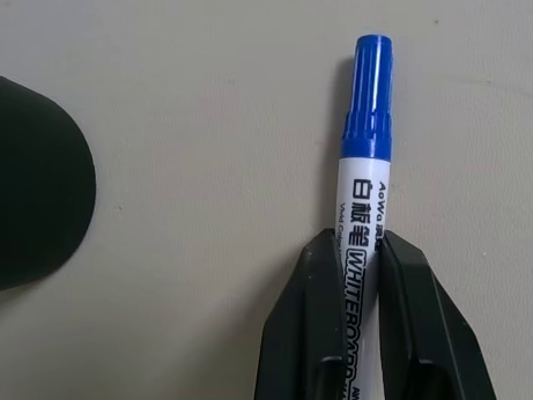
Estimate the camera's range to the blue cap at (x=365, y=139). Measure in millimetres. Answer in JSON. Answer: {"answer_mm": 111}
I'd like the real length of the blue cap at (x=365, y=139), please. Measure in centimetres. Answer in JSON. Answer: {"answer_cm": 3.0}
